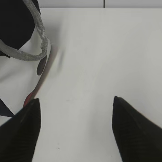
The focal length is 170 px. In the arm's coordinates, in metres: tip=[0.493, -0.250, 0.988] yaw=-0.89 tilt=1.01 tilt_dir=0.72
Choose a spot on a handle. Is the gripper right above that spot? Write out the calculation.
Handle: at (19, 55)
Going straight down, the gripper lands at: (81, 154)
Offset right in the picture: about -0.107 m
Offset up in the picture: about 0.154 m
Picture right, in the arm's axes = (cos(yaw), sin(yaw)) = (cos(-0.89), sin(-0.89)) = (0.629, -0.777)
Picture up, in the arm's axes = (-sin(yaw), cos(yaw)) = (0.777, 0.629)
Move = offset right * picture right + offset up * picture up = -0.107 * (0.629, -0.777) + 0.154 * (0.777, 0.629) = (0.052, 0.180) m
New position = tip + move = (0.493, -0.250) + (0.052, 0.180) = (0.545, -0.070) m
Distance to move = sqrt(0.052^2 + 0.180^2) = 0.187 m
Lined up (within 0.02 m)? 0.187 >= 0.02, so no
